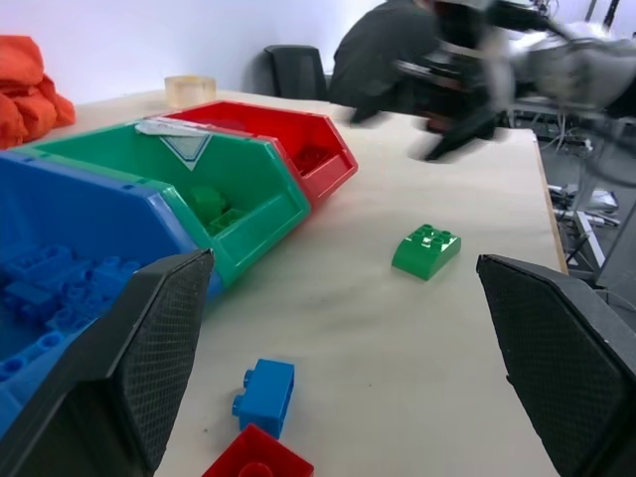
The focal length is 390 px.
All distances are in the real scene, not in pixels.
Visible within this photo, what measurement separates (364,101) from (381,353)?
20.1cm

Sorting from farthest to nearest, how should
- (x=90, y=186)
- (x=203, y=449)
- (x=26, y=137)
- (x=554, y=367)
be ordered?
(x=26, y=137)
(x=90, y=186)
(x=203, y=449)
(x=554, y=367)

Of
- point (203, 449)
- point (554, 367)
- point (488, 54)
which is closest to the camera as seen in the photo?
point (554, 367)

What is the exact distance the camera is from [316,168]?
35.2 centimetres

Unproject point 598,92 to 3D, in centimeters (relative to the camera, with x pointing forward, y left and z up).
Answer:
(30.8, -22.4, 11.7)

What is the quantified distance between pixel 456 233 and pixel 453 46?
15.4cm

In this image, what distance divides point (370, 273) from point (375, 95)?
0.14 m

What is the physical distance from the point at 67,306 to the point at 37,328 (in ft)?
0.07

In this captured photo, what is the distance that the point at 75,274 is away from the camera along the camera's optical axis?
24.3 centimetres

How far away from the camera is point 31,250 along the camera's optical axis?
263 mm

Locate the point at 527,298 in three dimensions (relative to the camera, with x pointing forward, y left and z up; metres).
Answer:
(0.080, -0.043, -0.012)

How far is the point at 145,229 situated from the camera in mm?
224

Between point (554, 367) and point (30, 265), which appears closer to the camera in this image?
point (554, 367)

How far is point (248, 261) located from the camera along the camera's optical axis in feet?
0.81

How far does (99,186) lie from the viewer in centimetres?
22.5

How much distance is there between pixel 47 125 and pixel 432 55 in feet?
1.56

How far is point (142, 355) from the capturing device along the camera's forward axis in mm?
63

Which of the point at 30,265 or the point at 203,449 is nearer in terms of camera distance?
the point at 203,449

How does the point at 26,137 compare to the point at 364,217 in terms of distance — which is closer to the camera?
the point at 364,217

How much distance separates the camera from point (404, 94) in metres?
0.31

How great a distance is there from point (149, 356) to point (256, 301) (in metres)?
0.19

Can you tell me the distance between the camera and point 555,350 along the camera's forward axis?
0.230 ft

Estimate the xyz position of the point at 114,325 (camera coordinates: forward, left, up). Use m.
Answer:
(0.063, 0.033, -0.014)
